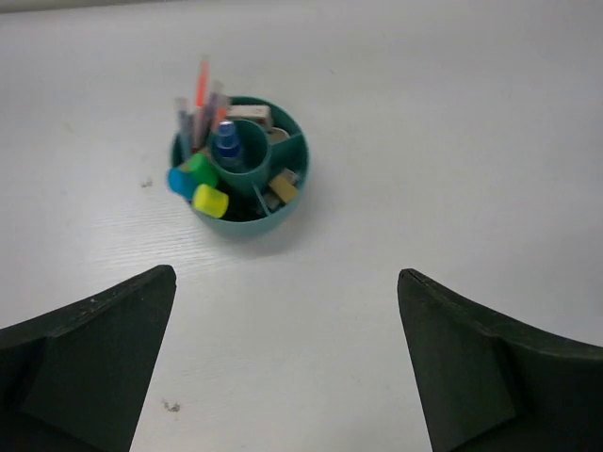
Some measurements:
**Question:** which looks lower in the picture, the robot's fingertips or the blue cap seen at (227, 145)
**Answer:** The robot's fingertips are lower in the picture.

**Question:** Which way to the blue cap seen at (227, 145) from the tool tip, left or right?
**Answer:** Left, no doubt.

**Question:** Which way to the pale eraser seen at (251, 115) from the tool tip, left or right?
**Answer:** Left, no doubt.

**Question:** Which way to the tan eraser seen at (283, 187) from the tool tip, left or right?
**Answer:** Left, no doubt.

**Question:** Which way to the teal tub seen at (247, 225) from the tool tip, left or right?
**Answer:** Left, no doubt.

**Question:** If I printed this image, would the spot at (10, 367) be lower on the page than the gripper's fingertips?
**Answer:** Yes.

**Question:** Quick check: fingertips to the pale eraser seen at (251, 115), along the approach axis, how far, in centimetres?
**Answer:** Close to 27.7 centimetres.

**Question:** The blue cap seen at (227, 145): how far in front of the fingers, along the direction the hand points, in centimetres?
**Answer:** That'd be 20.3 centimetres.

